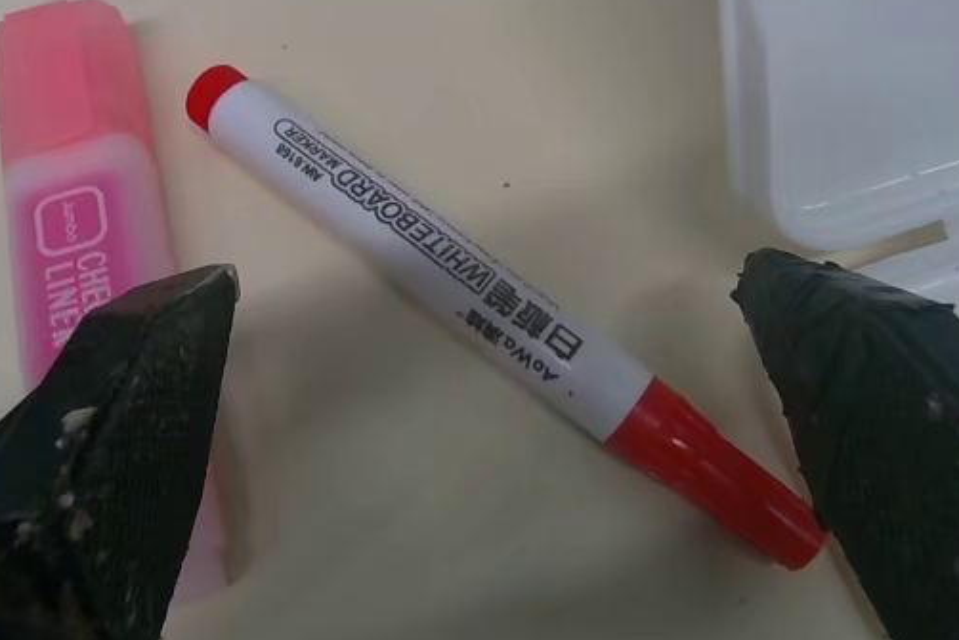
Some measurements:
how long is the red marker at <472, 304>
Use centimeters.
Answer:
About 12.6 cm, I think.
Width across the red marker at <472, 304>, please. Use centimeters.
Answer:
Something like 1.3 cm.
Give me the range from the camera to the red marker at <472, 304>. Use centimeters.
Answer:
Depth: 11.9 cm.
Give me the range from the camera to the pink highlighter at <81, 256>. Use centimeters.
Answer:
Its depth is about 12.1 cm.
